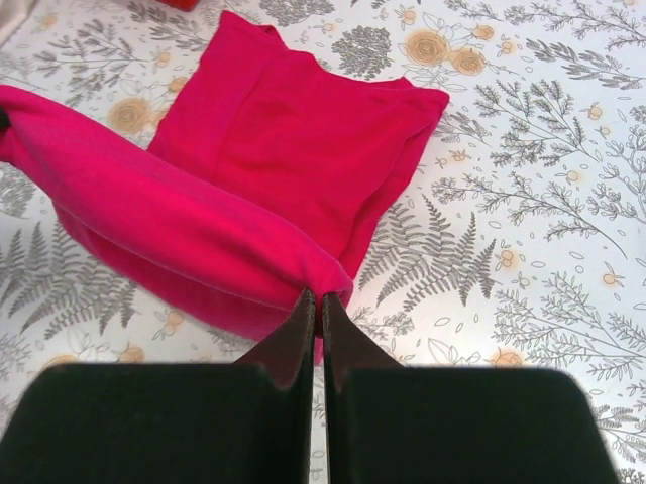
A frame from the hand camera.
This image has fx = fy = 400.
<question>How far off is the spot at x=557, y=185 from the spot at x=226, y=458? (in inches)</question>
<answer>The distance is about 14.5 inches.</answer>
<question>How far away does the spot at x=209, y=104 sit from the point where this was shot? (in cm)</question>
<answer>It's roughly 35.7 centimetres from the lens.</answer>
